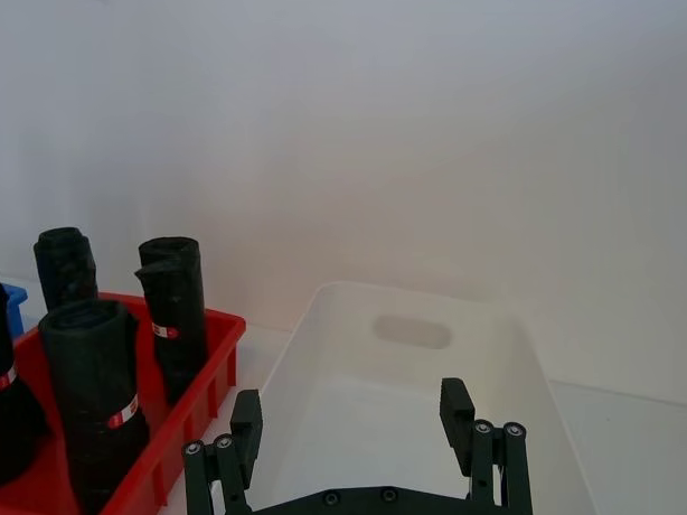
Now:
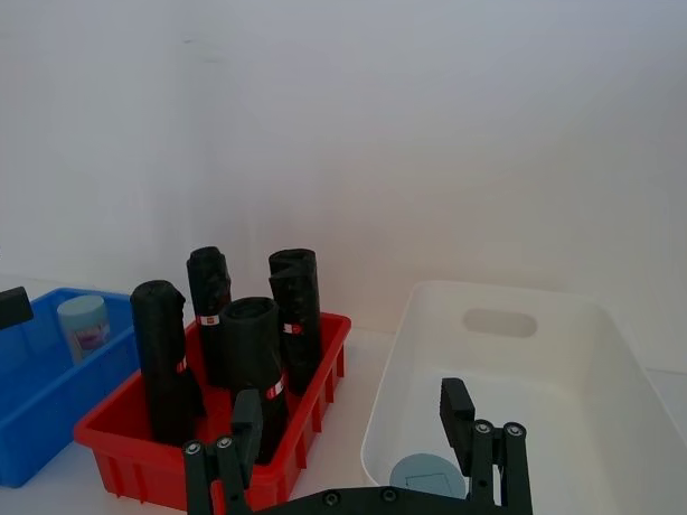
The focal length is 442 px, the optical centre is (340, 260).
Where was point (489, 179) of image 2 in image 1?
[412, 170]
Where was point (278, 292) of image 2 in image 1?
[149, 289]
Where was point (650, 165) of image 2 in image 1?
[581, 169]
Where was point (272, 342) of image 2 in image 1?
[115, 358]
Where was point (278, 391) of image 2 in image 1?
[126, 417]
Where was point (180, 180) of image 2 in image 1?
[55, 142]
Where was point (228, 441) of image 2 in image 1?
on the gripper
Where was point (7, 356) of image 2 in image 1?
out of view
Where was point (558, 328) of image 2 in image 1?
[474, 341]
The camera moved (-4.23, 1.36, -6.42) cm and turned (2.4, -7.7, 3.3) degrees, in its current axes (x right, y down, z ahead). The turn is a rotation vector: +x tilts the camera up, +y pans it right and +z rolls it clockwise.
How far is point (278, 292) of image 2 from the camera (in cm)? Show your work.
In image 1: (149, 289)
Lens distortion: small
With the camera's turn undone = (149, 289) rotated by (-2.4, 7.7, -3.3) degrees = (218, 315)
Shift in x = 218 - 278 = -60 px
Pixels from centre = 218 - 340 = -122 px
Depth = (focal length · move right - pixels from centre · move ahead) / shift = (442 · (-4.23) - (-122) · (-6.42)) / (-60) = (-1869.66 - 783.24) / (-60) = -2652.9 / (-60) = 44.2 cm
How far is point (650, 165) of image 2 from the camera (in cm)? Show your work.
In image 1: (581, 169)
Lens distortion: small
With the camera's turn undone = (581, 169) rotated by (-2.4, 7.7, -3.3) degrees = (656, 165)
Shift in x = 656 - 650 = 6 px, too small to triangulate
Estimated depth ≈ 44.2 cm
